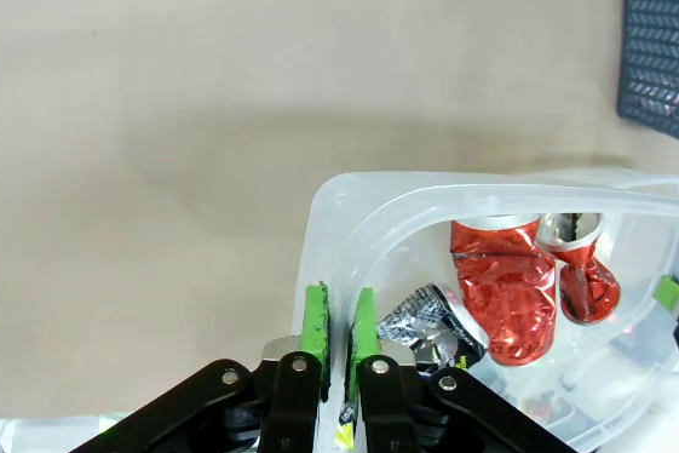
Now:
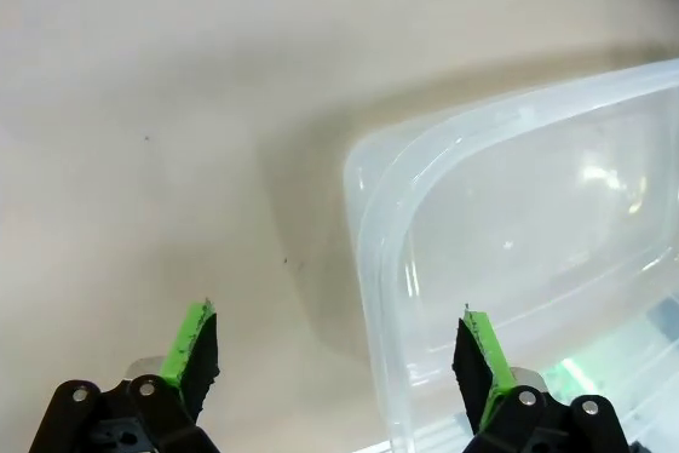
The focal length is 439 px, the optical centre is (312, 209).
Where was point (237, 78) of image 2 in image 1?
[462, 145]
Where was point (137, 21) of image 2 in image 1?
[434, 106]
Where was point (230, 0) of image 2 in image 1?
[469, 110]
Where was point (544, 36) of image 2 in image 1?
[567, 151]
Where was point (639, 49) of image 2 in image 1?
[606, 161]
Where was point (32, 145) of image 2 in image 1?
[368, 149]
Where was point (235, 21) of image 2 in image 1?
[468, 120]
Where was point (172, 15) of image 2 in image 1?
[448, 109]
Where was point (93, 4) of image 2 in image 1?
[419, 90]
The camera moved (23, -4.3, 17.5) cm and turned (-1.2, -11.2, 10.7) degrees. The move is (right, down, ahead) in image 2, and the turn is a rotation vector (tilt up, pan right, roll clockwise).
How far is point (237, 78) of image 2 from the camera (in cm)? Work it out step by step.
In image 1: (462, 145)
Lens distortion: too large to triangulate
Depth ≈ 18.0 cm
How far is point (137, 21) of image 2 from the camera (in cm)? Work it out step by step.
In image 1: (434, 106)
Lens distortion: too large to triangulate
Depth ≈ 16.3 cm
